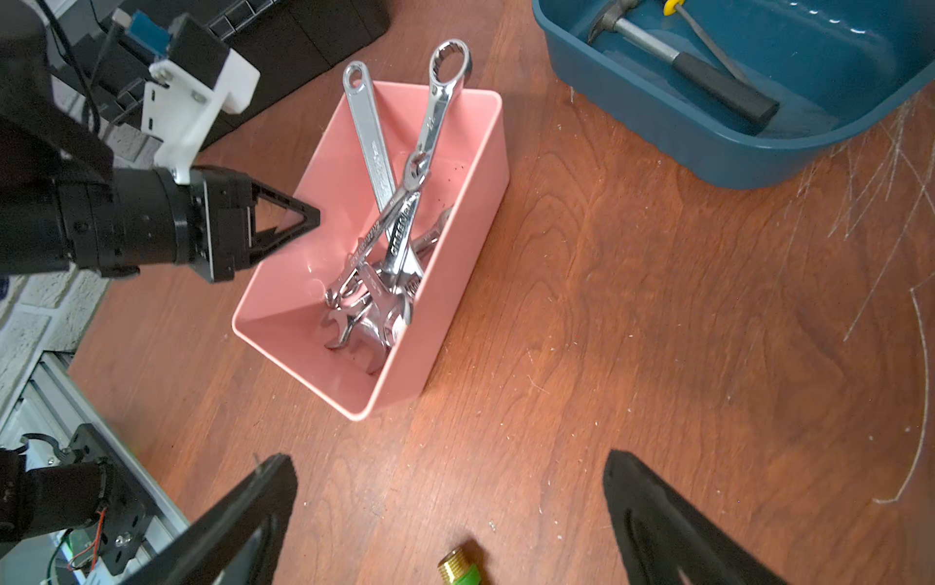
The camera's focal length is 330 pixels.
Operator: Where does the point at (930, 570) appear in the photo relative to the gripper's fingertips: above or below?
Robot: Below.
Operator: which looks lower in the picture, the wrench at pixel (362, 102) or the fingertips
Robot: The fingertips.
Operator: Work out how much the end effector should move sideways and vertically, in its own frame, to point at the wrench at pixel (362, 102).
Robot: 8.2 cm to the left and 9.5 cm up.
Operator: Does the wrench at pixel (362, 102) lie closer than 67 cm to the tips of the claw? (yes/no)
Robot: Yes.
